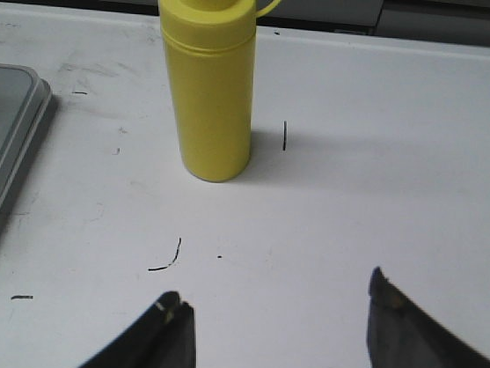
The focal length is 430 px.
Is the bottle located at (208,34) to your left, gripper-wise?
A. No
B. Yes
B
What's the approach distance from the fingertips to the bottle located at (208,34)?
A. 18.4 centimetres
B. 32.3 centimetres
A
